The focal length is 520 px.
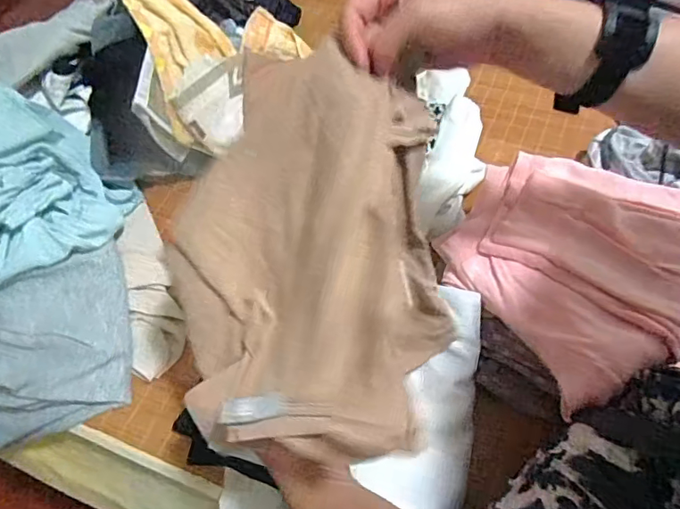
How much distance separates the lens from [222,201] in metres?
0.41

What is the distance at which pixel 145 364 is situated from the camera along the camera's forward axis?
1.849 ft

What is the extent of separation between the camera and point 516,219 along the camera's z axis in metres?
0.55

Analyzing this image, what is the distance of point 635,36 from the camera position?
356mm

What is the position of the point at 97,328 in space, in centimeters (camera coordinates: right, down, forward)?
(-26.8, 8.3, 56.6)

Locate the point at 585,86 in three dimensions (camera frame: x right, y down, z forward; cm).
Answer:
(17.3, -11.8, 37.8)

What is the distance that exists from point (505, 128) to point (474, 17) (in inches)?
18.22

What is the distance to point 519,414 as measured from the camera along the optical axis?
0.53 metres

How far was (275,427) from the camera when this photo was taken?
32.1 centimetres

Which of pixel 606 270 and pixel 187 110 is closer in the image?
pixel 606 270

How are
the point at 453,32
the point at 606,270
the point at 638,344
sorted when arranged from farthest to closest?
the point at 606,270
the point at 638,344
the point at 453,32

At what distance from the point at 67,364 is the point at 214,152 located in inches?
12.34

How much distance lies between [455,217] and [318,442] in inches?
16.51

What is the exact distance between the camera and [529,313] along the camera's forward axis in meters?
0.49

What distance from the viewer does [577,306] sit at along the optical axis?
48.2 centimetres

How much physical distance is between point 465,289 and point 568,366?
12.5 cm

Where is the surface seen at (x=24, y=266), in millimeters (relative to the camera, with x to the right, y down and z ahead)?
(-357, 14, 583)

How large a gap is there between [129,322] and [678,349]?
543mm

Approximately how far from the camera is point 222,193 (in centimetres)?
41.1

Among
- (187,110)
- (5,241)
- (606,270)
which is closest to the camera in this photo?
(606,270)

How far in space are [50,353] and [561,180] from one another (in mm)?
568

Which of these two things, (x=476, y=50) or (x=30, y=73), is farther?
(x=30, y=73)

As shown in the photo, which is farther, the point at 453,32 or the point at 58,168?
the point at 58,168
